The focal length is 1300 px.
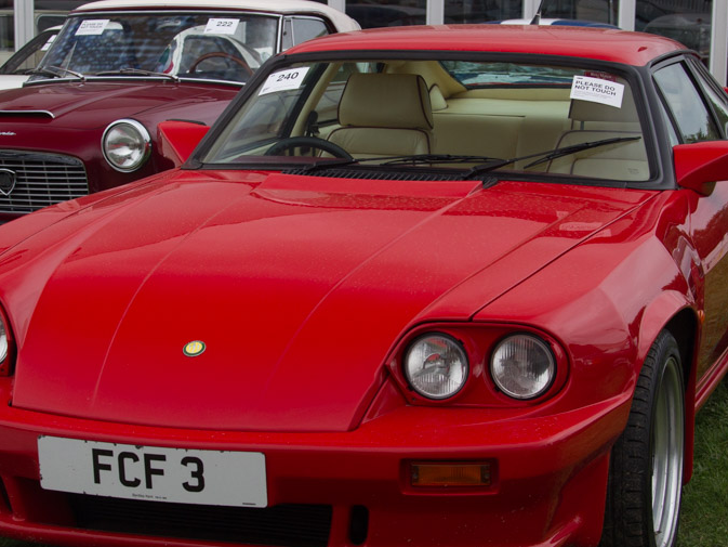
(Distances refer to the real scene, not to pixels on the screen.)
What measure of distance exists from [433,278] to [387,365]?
0.88 ft

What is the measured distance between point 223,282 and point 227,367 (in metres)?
0.27

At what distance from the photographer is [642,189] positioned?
3487mm

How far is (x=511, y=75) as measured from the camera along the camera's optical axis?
443cm

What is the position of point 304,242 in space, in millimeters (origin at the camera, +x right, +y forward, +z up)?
(-139, 3018, 73)

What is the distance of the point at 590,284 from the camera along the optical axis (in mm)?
2755

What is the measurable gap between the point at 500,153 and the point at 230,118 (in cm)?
89

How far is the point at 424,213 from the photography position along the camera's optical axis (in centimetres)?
322

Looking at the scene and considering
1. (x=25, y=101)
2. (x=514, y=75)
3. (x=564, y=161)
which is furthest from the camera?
(x=25, y=101)

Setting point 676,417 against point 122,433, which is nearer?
point 122,433

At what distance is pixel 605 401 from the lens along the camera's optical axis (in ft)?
8.68

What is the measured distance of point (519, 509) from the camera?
2.57 metres

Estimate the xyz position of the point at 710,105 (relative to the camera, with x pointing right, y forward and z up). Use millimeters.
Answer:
(1191, 4488, 577)

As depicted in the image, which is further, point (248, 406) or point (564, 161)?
point (564, 161)

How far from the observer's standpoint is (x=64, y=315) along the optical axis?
2827 millimetres

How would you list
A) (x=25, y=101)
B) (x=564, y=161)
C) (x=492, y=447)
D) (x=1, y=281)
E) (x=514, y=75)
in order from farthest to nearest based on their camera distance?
(x=25, y=101)
(x=514, y=75)
(x=564, y=161)
(x=1, y=281)
(x=492, y=447)

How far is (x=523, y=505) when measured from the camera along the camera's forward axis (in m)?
2.57

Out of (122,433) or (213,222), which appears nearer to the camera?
(122,433)

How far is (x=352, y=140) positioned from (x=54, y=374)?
1.56m

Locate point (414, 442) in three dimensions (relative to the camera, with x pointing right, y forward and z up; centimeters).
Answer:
(10, 249, -32)

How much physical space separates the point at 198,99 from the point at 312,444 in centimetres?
410

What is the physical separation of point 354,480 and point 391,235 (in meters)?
0.74

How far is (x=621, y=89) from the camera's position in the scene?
3748mm
